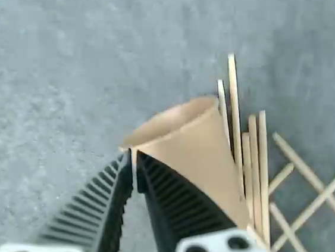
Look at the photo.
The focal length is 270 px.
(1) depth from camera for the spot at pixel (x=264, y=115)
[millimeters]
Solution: 224 mm
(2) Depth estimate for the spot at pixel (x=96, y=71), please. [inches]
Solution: 8.7 in
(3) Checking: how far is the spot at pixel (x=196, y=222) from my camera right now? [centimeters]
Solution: 8.7 cm
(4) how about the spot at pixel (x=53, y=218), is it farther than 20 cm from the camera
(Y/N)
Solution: N
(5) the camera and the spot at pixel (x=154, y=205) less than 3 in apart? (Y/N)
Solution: N
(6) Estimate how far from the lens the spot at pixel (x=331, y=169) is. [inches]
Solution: 9.4 in
